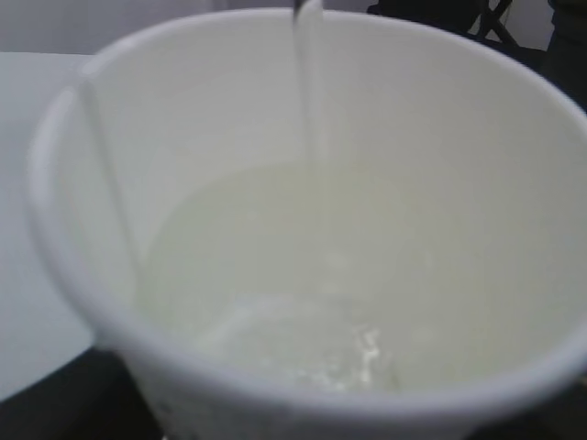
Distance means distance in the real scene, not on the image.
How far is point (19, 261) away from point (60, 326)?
6.4cm

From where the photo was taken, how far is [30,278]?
0.268m

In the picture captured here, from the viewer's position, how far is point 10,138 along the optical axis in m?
0.397

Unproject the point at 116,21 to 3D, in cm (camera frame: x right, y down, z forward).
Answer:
(-27.8, -28.9, 71.5)

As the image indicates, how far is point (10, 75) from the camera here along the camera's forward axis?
0.508 metres

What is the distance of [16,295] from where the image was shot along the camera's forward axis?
25.7cm

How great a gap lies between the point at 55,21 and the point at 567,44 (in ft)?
2.228

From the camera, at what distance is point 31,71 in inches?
20.63

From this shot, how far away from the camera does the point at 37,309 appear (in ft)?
0.820

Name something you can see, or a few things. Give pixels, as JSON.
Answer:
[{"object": "cup", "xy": [440, 120]}]

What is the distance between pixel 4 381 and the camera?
214 millimetres

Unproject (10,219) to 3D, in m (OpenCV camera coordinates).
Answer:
(-0.192, 0.010, 0.309)

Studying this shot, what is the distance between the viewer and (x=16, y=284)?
26.3cm

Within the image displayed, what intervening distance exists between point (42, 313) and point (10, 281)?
1.39 inches
